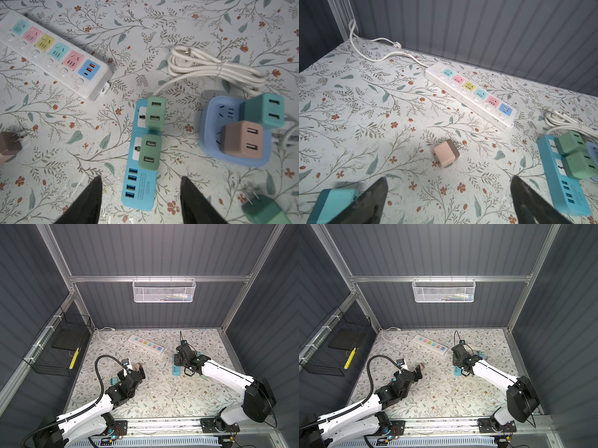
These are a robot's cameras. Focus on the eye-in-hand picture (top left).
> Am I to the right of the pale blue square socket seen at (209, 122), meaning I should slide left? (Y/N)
N
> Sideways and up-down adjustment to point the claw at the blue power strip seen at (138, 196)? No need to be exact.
left by 0 inches; down by 4 inches
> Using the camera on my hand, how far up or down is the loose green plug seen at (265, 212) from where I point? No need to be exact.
down by 4 inches
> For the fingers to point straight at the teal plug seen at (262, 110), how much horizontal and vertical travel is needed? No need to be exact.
right by 6 inches; up by 1 inch
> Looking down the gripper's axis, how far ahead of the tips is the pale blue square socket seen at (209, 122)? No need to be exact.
5 inches
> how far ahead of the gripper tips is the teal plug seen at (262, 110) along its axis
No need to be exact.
3 inches
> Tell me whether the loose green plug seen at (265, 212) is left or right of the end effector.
right
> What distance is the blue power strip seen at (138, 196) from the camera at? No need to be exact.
7 inches
